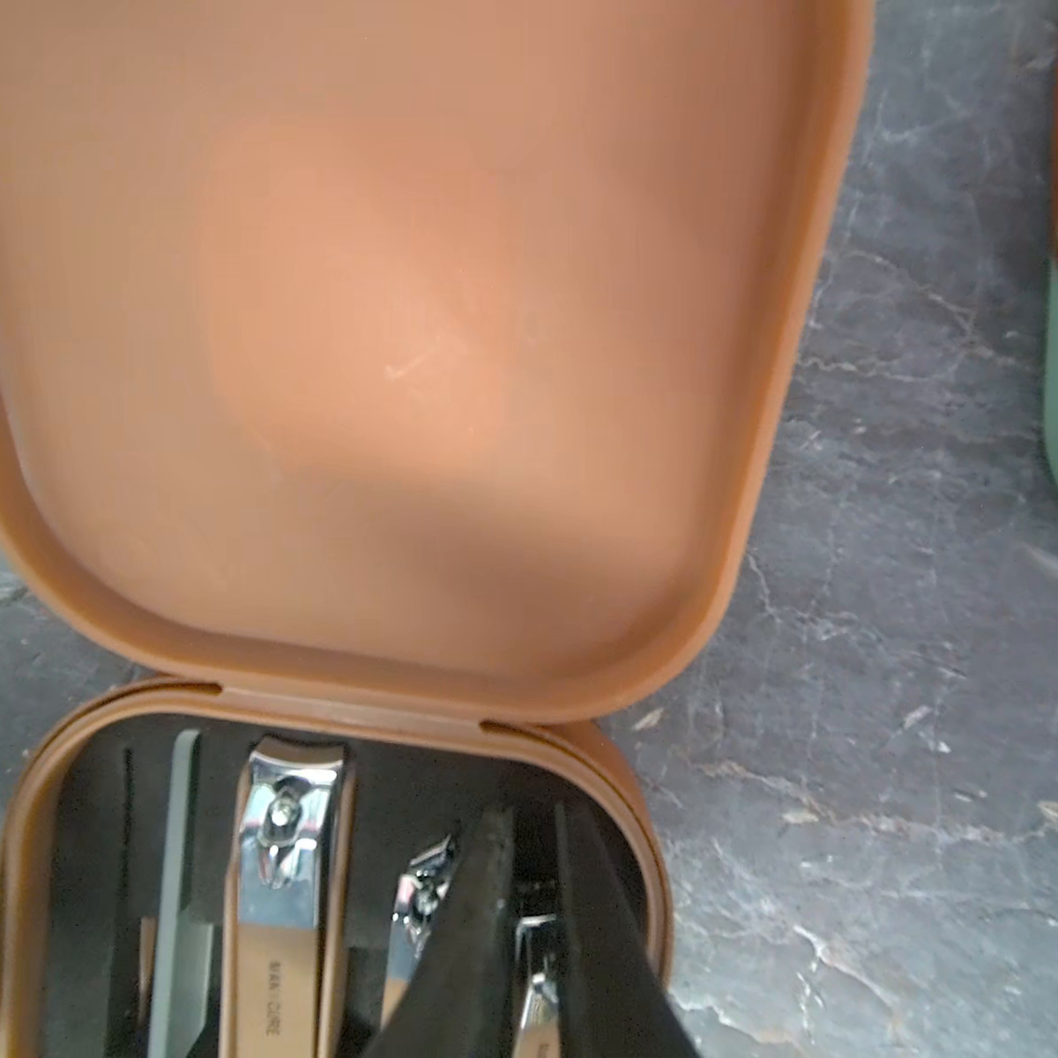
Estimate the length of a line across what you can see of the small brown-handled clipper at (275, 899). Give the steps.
True span ≈ 1.7 cm
Edge pixels: (228, 897), (337, 902)
Apparent span = √((337 - 228)² + (902 - 897)²) = 109 px
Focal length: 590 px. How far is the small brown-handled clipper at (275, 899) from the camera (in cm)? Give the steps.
Depth = focal length × true span / apparent span = 590 × 1.7 / 109 = 9.2 cm
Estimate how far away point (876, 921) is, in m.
0.114
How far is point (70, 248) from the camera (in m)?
0.074
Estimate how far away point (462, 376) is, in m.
0.082
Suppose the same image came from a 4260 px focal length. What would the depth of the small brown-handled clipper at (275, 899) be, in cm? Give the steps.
Depth = focal length × true span / apparent span = 4260 × 1.7 / 109 = 66.4 cm
